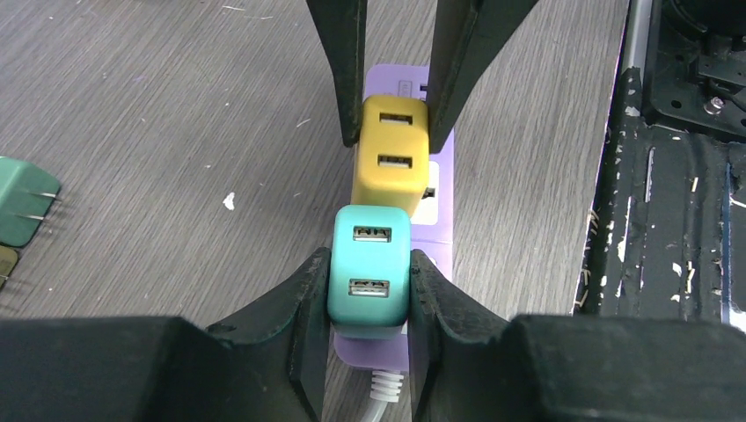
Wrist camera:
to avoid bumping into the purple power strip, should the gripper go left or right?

Left

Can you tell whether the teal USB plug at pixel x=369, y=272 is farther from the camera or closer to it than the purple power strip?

Closer

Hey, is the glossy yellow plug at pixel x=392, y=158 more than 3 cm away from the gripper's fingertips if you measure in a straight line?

Yes

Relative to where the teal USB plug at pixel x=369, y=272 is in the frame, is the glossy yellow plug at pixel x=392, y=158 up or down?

Up

